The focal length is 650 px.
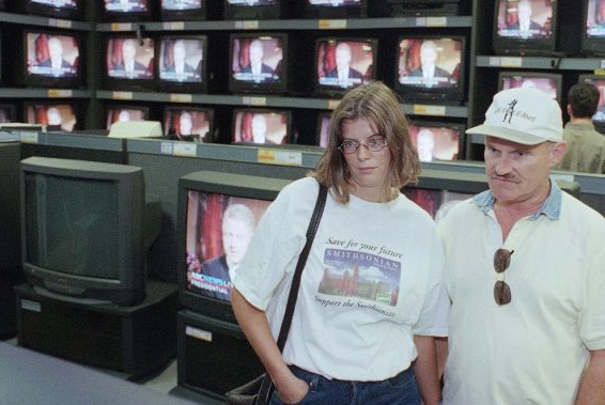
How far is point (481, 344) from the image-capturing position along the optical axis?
151 centimetres

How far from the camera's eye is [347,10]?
5.42 meters

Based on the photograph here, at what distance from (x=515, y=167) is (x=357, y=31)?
4591 mm

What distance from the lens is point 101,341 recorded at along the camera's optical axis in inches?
107

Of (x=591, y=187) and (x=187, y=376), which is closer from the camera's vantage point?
(x=591, y=187)

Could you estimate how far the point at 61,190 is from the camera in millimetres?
2699

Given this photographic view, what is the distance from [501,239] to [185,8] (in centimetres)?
534

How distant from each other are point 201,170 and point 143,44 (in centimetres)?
411

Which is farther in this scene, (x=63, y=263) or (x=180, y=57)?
(x=180, y=57)

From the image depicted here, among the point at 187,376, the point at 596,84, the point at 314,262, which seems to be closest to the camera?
the point at 314,262

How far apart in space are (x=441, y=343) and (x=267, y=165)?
1296 mm

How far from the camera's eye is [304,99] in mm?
5608

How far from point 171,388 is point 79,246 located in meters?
0.66

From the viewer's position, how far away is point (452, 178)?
2.01 meters

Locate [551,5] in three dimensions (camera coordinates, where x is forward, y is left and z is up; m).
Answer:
(4.47, -1.82, 1.44)

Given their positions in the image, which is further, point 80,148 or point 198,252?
point 80,148

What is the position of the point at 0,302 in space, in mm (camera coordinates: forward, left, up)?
(3212, 1351, -448)

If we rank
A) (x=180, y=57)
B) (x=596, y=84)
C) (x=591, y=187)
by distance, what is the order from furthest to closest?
(x=180, y=57)
(x=596, y=84)
(x=591, y=187)

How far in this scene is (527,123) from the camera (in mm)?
1465

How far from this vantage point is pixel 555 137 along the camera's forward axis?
1.49 m

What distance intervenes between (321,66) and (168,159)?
2.75 m

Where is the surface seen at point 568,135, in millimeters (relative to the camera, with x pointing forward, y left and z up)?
(3595, -1550, 391)

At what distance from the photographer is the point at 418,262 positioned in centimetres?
154
